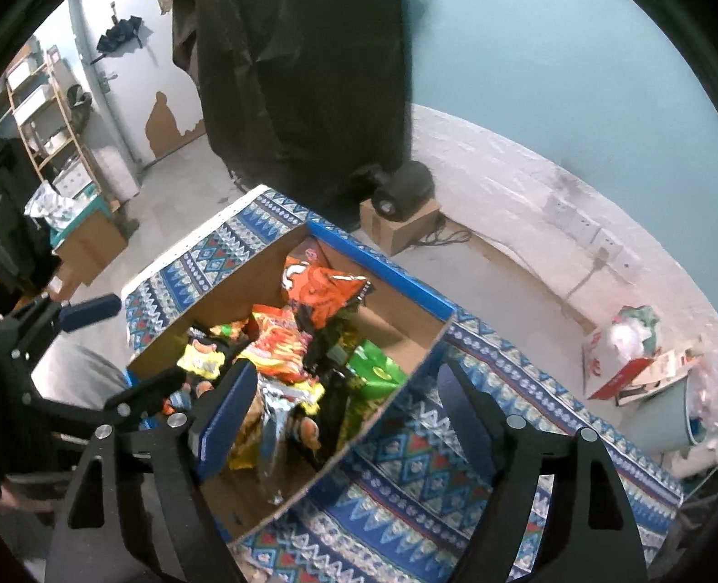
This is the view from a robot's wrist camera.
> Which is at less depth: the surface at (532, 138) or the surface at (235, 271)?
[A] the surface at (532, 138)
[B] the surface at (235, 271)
[B] the surface at (235, 271)
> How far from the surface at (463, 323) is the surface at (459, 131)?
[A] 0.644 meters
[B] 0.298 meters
[A] 0.644 meters
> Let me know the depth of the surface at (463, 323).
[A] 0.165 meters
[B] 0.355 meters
[B] 0.355 meters
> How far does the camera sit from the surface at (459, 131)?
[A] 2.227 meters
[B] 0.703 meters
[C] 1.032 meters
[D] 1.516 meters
[B] 0.703 meters
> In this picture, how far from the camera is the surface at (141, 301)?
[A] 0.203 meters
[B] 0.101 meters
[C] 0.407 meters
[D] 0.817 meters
[C] 0.407 meters
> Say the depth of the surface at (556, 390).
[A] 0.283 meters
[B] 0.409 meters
[A] 0.283 meters
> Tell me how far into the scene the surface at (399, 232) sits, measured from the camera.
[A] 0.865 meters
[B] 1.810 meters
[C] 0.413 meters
[A] 0.865 meters
